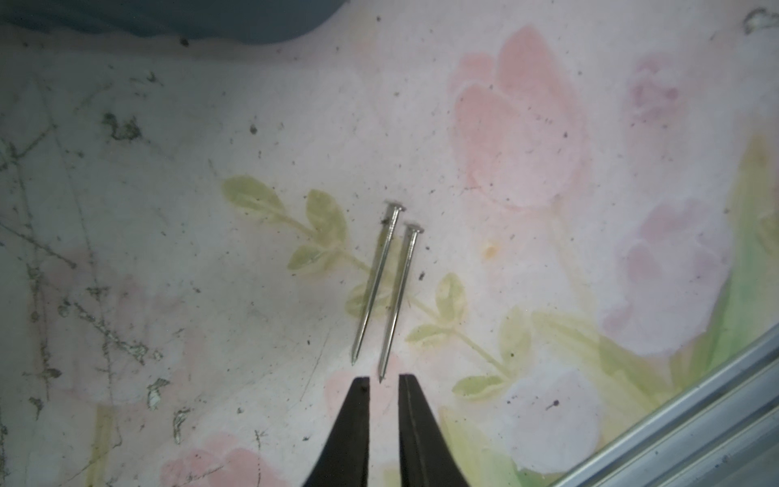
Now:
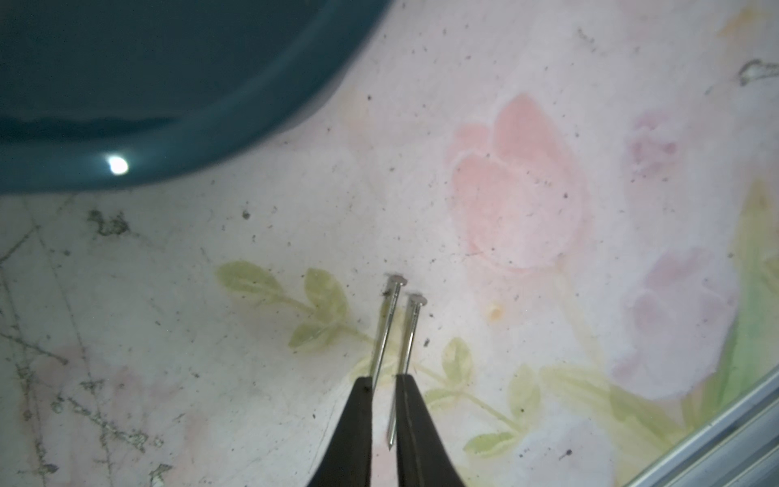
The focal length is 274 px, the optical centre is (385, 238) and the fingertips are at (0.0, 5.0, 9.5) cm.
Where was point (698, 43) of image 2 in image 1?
out of view
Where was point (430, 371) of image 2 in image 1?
[424, 305]
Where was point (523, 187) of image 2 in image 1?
[524, 123]
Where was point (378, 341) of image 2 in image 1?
[374, 270]
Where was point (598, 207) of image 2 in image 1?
[597, 149]
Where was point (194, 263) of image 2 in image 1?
[201, 175]
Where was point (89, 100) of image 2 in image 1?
out of view
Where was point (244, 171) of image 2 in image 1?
[254, 84]
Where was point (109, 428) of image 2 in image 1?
[112, 337]
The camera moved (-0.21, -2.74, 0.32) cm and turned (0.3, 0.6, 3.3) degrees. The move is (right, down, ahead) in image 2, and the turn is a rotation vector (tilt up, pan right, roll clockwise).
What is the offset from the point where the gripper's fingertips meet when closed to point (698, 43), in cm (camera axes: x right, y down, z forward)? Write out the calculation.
In image 1: out of view, so can't triangulate
Depth by eye: about 10.2 cm
Right of the camera: about 11.7 cm
Down from the camera: about -6.8 cm
From the fingertips = (right, down, depth) - fingertips = (11.7, -6.8, 10.2) - (0.0, 5.0, 9.5) = (11.7, -11.8, 0.7) cm
Between the fingers? no
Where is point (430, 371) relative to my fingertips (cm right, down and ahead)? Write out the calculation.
In image 1: (424, 305)
Lens distortion: small
Corrected for the turn = (424, 305) rotated by (-0.3, -0.6, -3.3) degrees = (425, 304)
Disparity in y = 304 - 371 = -67 px
Pixels from centre = 304 - 238 = 66 px
Depth = (focal length * move down - pixels from centre * move ahead) / disparity = (274 * (-2.74) - 66 * 0.32) / (-67) = (-750.76 - 21.12) / (-67) = -771.88 / (-67) = 11.5 cm
Right of the camera: about 1.9 cm
Down from the camera: about 5.2 cm
From the fingertips = (right, down, depth) - fingertips = (1.9, 5.2, 11.5) - (0.0, 5.0, 9.5) = (1.9, 0.2, 2.0) cm
Between the fingers? no
